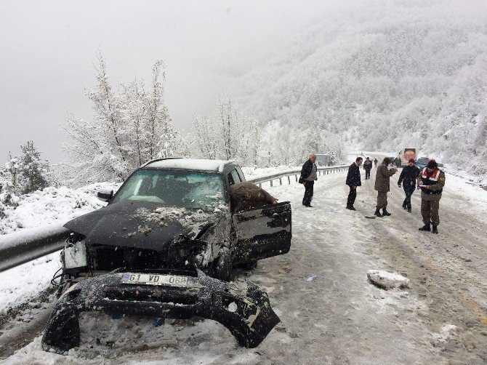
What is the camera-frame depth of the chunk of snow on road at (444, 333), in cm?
323.0
